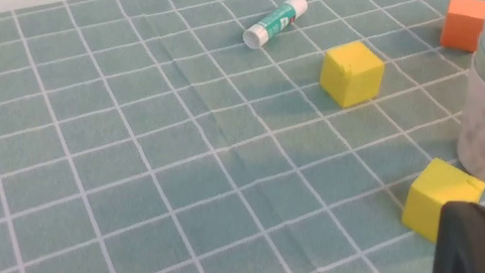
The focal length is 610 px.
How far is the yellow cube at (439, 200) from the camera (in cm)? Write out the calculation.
Physical span ≈ 4.7 cm
Edge pixels: (420, 233), (459, 169)
Span in the image = sqrt((459 - 420)^2 + (233 - 169)^2) = 75 px
Depth = focal length * physical span / span in the image = 610 * 4.7 / 75 = 38.2 cm
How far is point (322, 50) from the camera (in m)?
0.553
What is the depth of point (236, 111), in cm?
48.0
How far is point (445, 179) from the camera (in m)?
0.386
